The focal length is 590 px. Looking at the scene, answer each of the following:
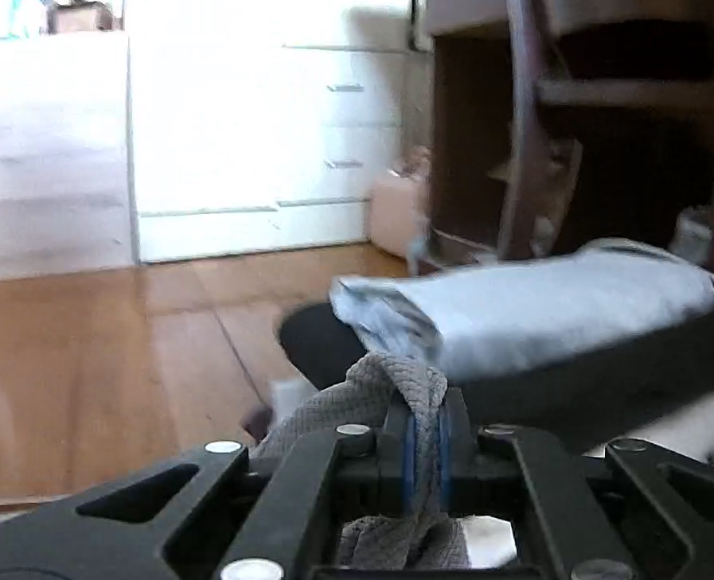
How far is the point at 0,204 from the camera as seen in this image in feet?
4.371

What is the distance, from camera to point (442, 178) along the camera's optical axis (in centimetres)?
129.0

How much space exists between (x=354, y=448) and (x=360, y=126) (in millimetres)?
1630

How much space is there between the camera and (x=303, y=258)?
1.471 meters

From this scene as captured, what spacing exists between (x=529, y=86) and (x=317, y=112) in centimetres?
89.3

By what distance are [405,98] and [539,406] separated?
4.865ft

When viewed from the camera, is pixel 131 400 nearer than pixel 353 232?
Yes

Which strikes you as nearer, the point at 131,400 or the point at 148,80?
the point at 131,400

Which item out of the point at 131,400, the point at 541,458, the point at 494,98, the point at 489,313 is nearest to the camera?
the point at 541,458

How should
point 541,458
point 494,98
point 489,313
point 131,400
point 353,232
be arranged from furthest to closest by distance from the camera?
point 353,232
point 494,98
point 131,400
point 489,313
point 541,458

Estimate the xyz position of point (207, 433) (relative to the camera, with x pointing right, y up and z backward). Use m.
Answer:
(-0.177, -0.167, -0.669)

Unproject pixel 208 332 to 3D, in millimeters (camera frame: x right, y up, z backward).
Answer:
(-251, -73, -978)

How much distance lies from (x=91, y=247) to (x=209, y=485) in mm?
1533

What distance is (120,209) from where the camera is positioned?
146.3 centimetres

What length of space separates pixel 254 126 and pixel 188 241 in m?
0.357

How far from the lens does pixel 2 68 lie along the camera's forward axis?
1245 mm

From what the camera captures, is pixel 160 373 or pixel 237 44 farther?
pixel 237 44

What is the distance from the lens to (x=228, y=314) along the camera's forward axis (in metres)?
1.069

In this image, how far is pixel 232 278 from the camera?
130.0cm

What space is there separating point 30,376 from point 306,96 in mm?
1092

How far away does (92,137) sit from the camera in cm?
139.2

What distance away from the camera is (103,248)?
4.792 feet

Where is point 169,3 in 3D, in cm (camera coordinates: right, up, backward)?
(-51.8, 75.1, -140.2)
